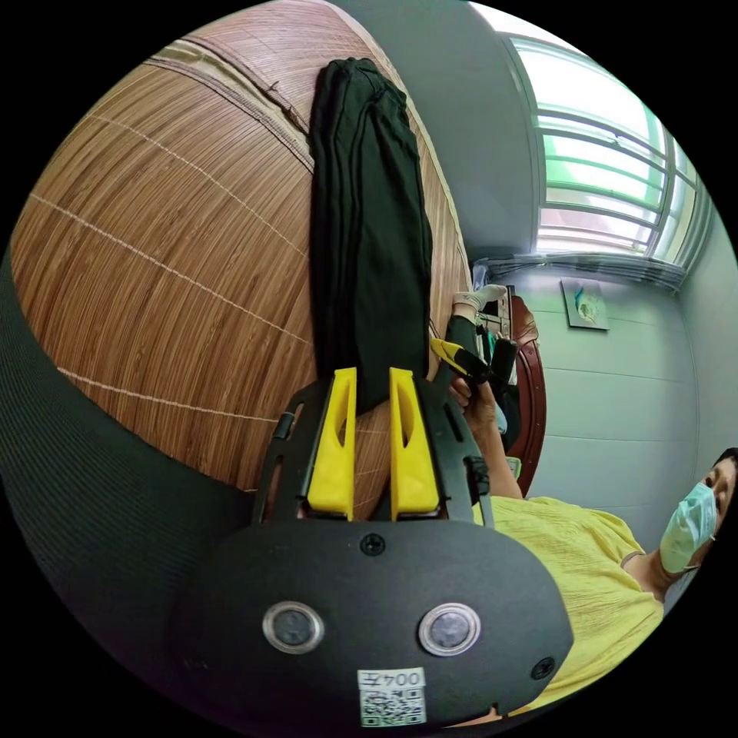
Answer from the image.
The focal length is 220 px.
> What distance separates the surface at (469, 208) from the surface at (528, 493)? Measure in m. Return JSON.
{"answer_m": 2.62}
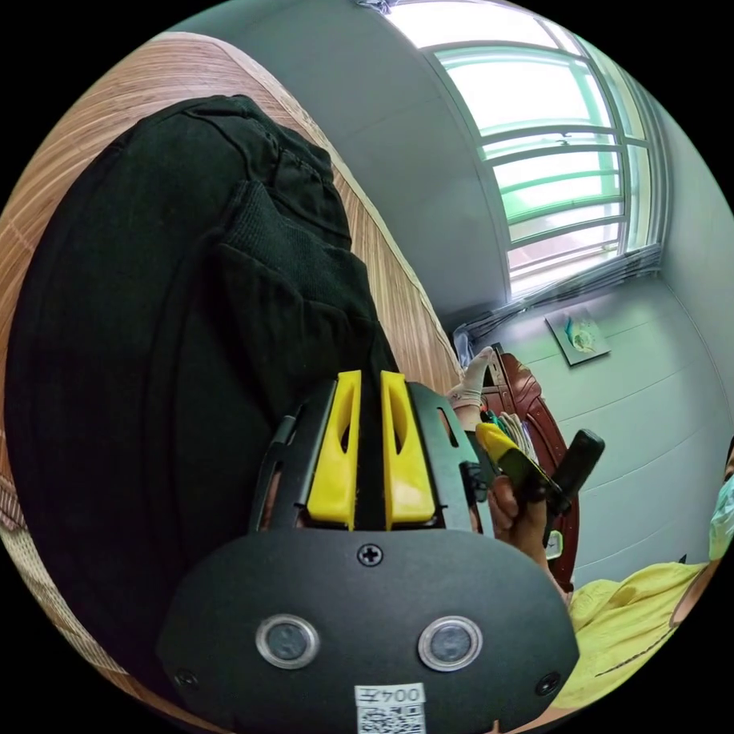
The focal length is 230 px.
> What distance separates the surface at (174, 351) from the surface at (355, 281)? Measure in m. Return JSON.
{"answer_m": 0.17}
